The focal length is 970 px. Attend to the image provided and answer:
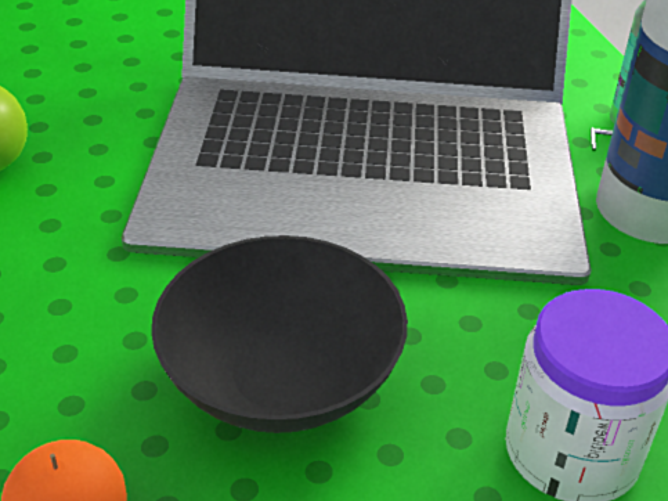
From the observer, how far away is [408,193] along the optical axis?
0.742 m

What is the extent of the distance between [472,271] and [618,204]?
0.438 feet

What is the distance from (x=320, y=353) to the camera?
24.66 inches

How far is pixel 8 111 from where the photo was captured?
0.734 meters

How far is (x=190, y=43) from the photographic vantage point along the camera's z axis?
855 millimetres

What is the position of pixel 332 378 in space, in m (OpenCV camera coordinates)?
(-0.001, 0.081, 0.610)

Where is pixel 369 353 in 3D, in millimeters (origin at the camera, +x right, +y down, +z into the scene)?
(23, 65, 609)

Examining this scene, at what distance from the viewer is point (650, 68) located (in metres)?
0.650

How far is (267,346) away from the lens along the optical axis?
0.630 metres

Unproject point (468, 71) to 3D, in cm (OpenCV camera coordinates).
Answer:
(11.8, -15.8, 84.5)

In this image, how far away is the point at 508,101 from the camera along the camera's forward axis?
843 millimetres

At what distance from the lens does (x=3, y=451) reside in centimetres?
56.9

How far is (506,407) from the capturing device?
0.601 metres
